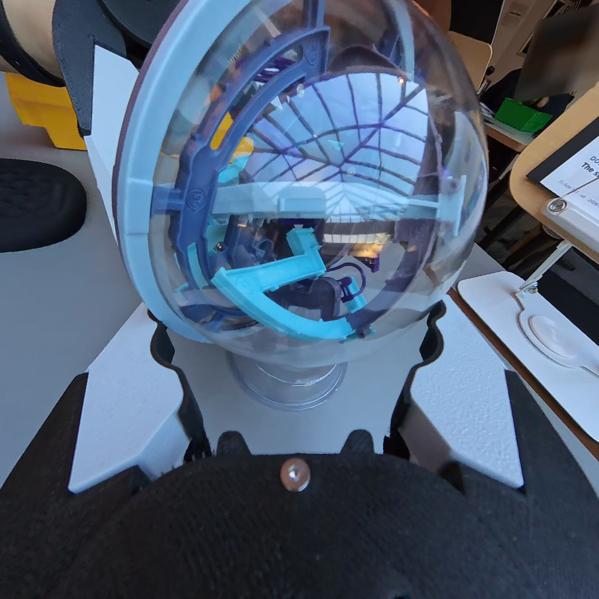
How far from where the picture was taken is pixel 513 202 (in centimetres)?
312.1

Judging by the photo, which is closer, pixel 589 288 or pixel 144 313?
pixel 144 313

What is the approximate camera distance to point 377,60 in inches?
2.95

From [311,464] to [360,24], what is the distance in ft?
0.385

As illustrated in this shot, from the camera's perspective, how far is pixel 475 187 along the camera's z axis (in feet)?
0.291

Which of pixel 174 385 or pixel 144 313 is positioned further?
pixel 144 313

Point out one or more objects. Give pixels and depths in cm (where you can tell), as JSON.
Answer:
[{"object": "yellow box", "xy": [42, 119], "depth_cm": 29.0}, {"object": "white plate", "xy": [534, 324], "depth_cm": 33.2}, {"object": "clear round stand", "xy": [285, 385]}, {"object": "wooden board", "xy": [526, 165], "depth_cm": 27.0}, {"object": "maze ball", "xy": [308, 194], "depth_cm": 7.9}]

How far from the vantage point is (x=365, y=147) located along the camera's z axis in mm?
78

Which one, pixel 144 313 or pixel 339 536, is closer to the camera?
pixel 339 536

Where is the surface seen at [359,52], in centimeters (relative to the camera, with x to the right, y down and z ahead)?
(1.8, -7.3, 7.4)

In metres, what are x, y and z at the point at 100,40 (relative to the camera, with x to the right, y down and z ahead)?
(-0.090, -0.117, 0.113)

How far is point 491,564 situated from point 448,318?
7.4cm

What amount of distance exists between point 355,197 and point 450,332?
0.194 ft

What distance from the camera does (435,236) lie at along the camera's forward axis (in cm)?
9.0

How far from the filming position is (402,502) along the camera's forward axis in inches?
1.81

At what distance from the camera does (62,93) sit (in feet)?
0.909

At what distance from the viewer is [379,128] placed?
77 mm

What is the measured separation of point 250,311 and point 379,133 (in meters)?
0.070
